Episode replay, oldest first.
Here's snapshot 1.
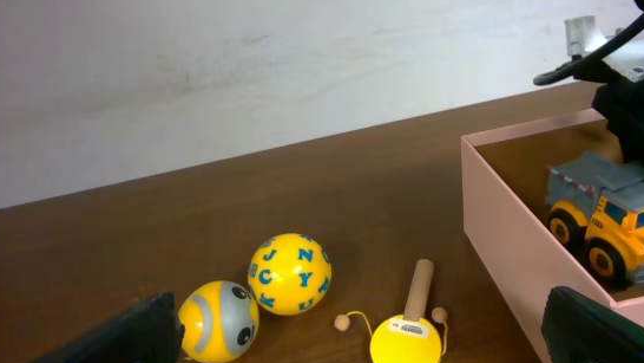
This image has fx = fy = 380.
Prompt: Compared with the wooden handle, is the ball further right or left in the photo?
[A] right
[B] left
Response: [B] left

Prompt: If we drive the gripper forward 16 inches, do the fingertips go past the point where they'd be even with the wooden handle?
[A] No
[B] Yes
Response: [B] Yes

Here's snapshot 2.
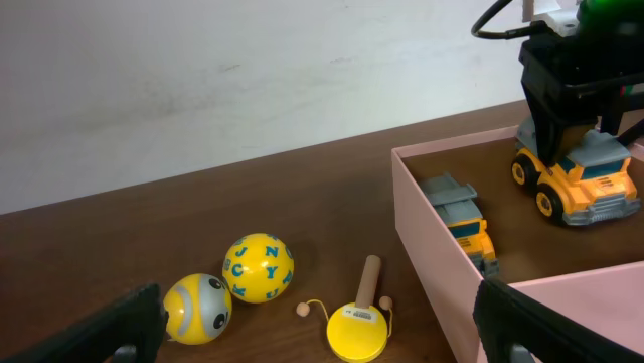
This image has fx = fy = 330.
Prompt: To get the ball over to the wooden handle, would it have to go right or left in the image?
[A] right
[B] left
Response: [A] right

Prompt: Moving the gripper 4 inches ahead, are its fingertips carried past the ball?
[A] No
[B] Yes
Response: [A] No

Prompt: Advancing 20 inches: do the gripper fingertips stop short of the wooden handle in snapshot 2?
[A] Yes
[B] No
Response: [B] No

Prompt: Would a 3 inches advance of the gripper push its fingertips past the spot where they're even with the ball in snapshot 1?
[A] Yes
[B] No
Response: [B] No

